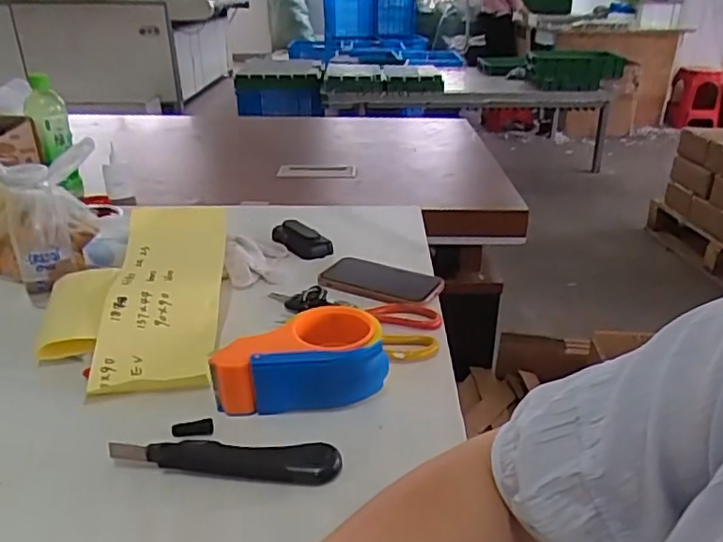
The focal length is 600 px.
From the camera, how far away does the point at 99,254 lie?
29.33 inches

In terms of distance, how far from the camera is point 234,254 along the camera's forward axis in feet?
2.700

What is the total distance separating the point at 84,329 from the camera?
617 millimetres

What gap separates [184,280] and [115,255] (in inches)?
4.87

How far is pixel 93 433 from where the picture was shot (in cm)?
52.6

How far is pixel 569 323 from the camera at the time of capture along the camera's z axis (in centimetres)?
238.8

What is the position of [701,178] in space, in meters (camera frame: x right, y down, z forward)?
(1.450, -0.396, 2.534)

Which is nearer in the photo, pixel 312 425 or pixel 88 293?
pixel 312 425

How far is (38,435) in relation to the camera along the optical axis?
0.524 m

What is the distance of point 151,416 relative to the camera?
546 millimetres

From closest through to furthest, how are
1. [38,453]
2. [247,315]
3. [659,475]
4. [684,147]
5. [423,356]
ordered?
1. [659,475]
2. [38,453]
3. [423,356]
4. [247,315]
5. [684,147]

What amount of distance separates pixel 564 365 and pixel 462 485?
76.9 cm

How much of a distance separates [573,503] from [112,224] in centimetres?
62.3

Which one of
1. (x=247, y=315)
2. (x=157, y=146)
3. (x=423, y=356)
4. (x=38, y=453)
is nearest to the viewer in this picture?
(x=38, y=453)

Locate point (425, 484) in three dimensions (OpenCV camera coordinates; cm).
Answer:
(4.2, 13.9, 39.0)

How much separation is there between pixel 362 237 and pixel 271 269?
10.47 inches

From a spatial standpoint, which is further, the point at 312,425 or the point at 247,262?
the point at 247,262

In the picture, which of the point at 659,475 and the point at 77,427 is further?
the point at 77,427

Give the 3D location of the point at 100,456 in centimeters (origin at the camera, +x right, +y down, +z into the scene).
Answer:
(-21.5, 15.4, 50.4)

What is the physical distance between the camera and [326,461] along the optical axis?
0.483 meters

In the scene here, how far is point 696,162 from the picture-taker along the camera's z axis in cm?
254.0

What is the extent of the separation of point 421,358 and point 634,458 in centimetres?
31.6

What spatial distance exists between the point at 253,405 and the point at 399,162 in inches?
35.23
